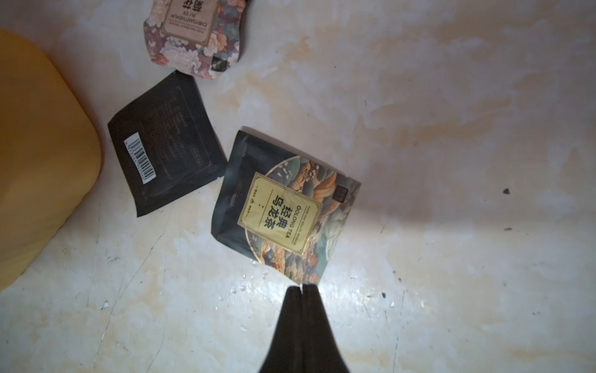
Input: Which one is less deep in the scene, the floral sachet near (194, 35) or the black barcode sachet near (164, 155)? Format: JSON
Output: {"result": "floral sachet"}
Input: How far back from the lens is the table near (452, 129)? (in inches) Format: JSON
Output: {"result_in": 4.8}
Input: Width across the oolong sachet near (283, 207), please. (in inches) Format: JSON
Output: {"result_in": 3.6}
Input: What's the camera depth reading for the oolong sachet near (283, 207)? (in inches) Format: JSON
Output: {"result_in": 5.7}
